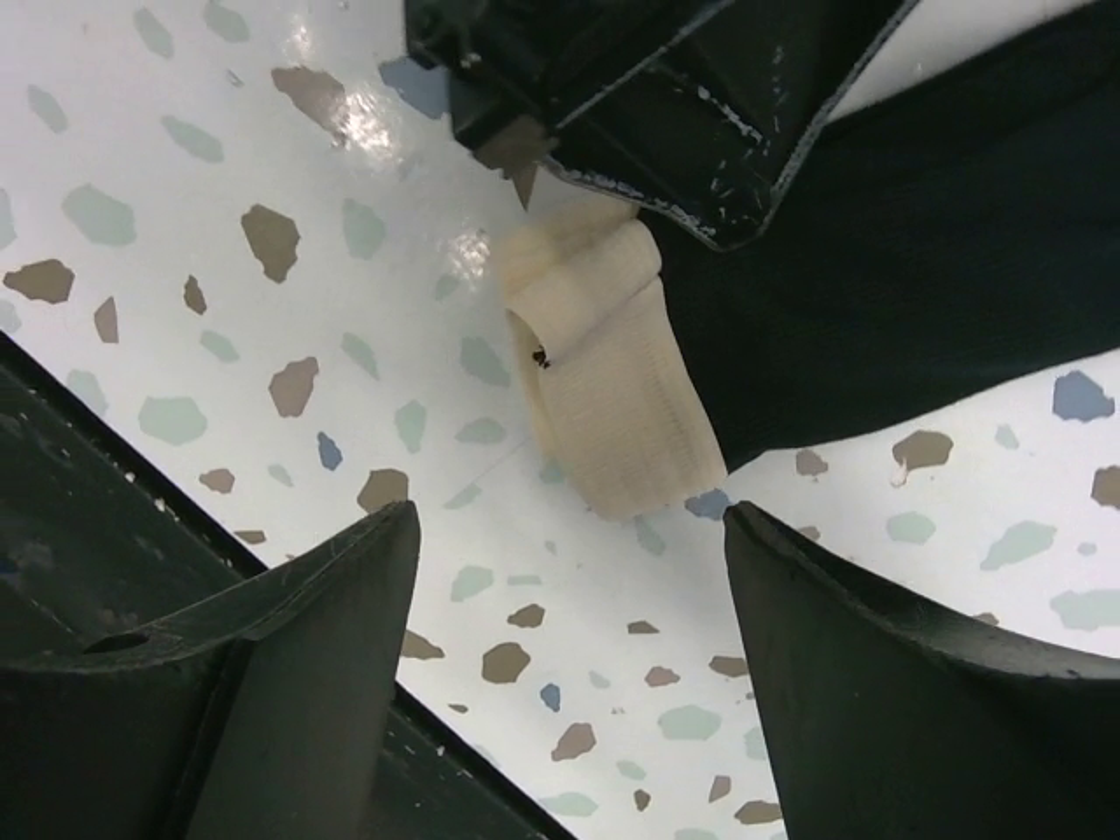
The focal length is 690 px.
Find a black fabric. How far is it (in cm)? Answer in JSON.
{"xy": [935, 263], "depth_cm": 16.3}
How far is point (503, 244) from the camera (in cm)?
17.6
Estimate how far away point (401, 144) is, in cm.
17.1
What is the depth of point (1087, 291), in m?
0.163
